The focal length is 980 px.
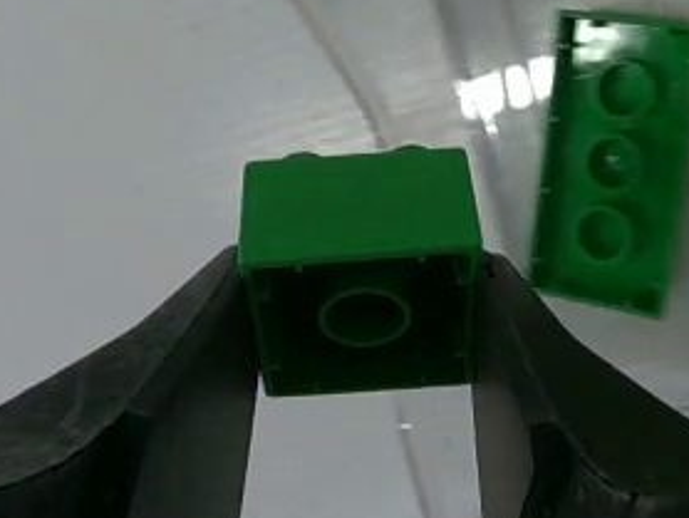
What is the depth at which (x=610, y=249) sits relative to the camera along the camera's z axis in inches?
8.34

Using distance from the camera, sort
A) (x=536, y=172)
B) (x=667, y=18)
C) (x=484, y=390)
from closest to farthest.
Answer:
(x=484, y=390) < (x=667, y=18) < (x=536, y=172)

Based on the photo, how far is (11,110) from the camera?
12.02 inches

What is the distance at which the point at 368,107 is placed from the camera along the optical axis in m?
0.248

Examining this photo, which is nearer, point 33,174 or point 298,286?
point 298,286

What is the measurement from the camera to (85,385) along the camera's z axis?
0.096m

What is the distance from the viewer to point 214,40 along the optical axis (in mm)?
266

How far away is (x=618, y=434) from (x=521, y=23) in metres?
0.160

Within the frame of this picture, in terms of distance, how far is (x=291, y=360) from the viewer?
0.467 ft

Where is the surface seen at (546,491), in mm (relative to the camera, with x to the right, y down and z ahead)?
(14, 16, 67)

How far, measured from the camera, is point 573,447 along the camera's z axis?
0.077 m

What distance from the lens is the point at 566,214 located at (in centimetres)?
21.6

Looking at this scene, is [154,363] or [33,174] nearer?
[154,363]

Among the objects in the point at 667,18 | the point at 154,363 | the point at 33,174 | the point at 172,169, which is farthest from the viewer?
the point at 33,174

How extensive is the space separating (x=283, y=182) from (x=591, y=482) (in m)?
0.078

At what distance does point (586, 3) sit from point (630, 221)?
52mm

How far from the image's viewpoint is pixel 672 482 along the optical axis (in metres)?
0.040

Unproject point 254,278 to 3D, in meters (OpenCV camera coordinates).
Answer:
(-0.012, 0.002, 0.132)

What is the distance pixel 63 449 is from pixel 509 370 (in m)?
0.045

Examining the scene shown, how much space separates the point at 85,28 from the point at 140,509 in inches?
8.94

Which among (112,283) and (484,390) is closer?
(484,390)

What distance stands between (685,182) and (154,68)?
152 millimetres

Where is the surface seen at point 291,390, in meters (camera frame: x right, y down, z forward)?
(-0.008, 0.019, 0.144)
